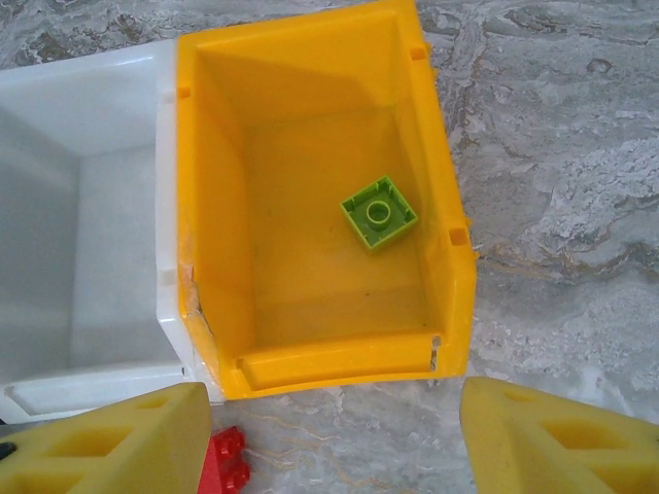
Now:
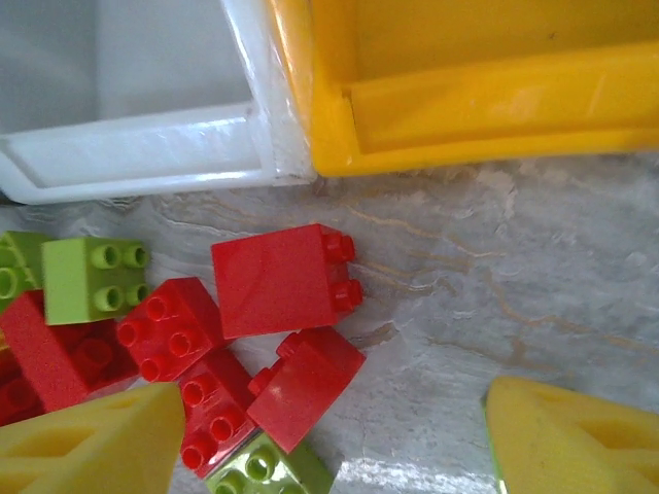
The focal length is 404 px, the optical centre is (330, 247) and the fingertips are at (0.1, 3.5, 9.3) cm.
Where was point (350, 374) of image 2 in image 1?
out of view
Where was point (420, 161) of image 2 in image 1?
[286, 390]
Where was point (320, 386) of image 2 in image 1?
out of view
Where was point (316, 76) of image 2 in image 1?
[220, 360]
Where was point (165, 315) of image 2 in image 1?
out of view
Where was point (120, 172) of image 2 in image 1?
[96, 404]
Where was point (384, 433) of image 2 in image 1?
out of view
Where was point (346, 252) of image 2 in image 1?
[235, 449]
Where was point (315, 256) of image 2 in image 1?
[212, 465]
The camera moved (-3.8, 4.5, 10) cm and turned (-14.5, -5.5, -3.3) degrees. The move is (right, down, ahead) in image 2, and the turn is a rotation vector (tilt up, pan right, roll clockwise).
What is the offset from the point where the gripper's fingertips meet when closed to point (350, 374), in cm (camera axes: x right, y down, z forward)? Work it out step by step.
Match in image 1: out of view, so can't triangulate
Depth ≈ 12.7 cm
Right of the camera = (x − centre x) × depth / focal length = (350 − 330) × 12.7 / 404 = 0.6 cm
Down from the camera = (y − centre y) × depth / focal length = (374 − 247) × 12.7 / 404 = 4.0 cm
Offset = (right, down, depth) − fingertips = (0.6, 4.0, 12.7) − (0.1, 3.5, 9.3) = (0.5, 0.5, 3.4) cm
Between the fingers? no
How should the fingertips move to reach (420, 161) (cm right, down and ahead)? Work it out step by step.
Match in image 1: (286, 390)
Lens distortion: small
Without the rotation = (286, 390) rotated by (14.5, 5.5, 3.3) degrees = (322, 280)
Parallax in y = 280 − 161 = 119 px
Pixels from centre = 280 − 247 = 33 px
Depth = (focal length × move down − pixels from centre × move ahead) / parallax = (404 × 4.5 − 33 × 10) / 119 = (1818 − 330) / 119 = 1488 / 119 = 12.5 cm
Right of the camera = (x − centre x) × depth / focal length = (420 − 330) × 12.5 / 404 = 2.8 cm
Down from the camera = (y − centre y) × depth / focal length = (161 − 247) × 12.5 / 404 = -2.7 cm
Offset = (right, down, depth) − fingertips = (2.8, -2.7, 12.5) − (0.1, 3.5, 9.3) = (2.7, -6.2, 3.2) cm
Between the fingers? no
